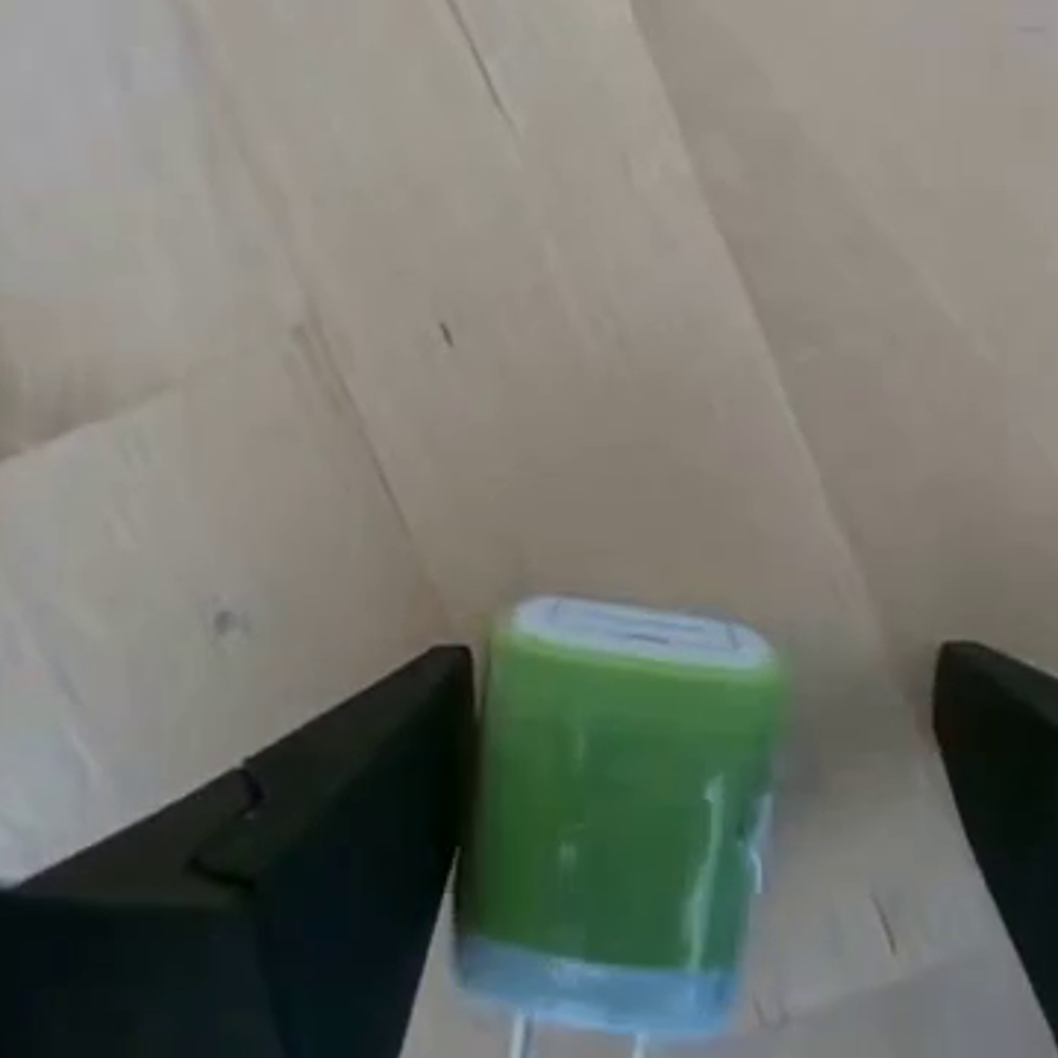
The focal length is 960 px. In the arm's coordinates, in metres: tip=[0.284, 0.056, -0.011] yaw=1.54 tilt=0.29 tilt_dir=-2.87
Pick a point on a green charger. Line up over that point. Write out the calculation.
Green charger: at (609, 877)
Where the gripper would land: (720, 685)
Gap right in the image: about -0.010 m
Gap up in the image: about -0.011 m
Image right, in the arm's axes = (cos(yaw), sin(yaw)) = (cos(1.54), sin(1.54)) = (0.031, 1.000)
Image up, in the arm's axes = (-sin(yaw), cos(yaw)) = (-1.000, 0.031)
Move = gap right * image right + gap up * image up = -0.010 * (0.031, 1.000) + (-0.011) * (-1.000, 0.031) = (0.011, -0.010) m
New position = tip + move = (0.284, 0.056) + (0.011, -0.010) = (0.295, 0.046) m
Length of the move = sqrt(0.011^2 + (-0.010)^2) = 0.015 m
Lined up before moving (within 0.02 m)? 0.015 < 0.02, so yes
